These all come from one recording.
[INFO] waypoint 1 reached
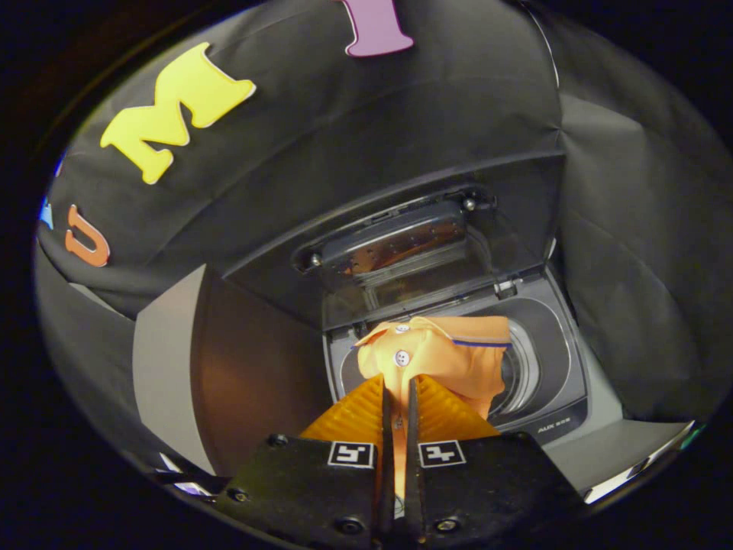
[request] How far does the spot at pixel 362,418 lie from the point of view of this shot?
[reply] 82 mm
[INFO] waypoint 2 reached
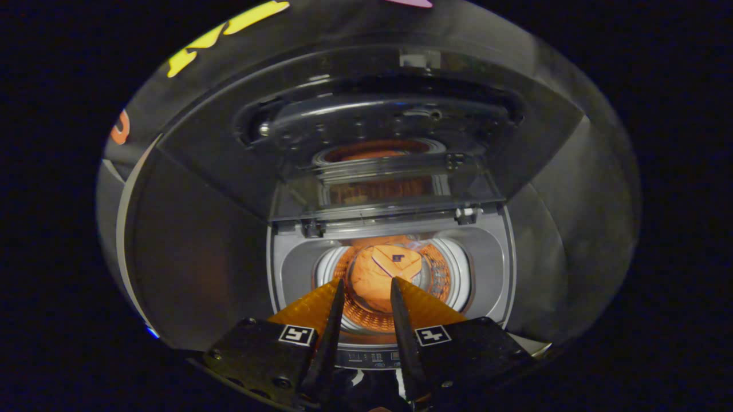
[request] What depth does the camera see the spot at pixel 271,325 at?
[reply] 72 mm
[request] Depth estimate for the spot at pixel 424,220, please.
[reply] 184 mm
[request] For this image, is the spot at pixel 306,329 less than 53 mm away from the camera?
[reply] no
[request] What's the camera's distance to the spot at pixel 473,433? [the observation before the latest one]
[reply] 63 mm
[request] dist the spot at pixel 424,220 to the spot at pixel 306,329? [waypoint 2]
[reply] 154 mm
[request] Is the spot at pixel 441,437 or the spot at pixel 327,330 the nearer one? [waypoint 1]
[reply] the spot at pixel 441,437
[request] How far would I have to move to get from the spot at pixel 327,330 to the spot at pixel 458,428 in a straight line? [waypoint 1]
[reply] 315 mm
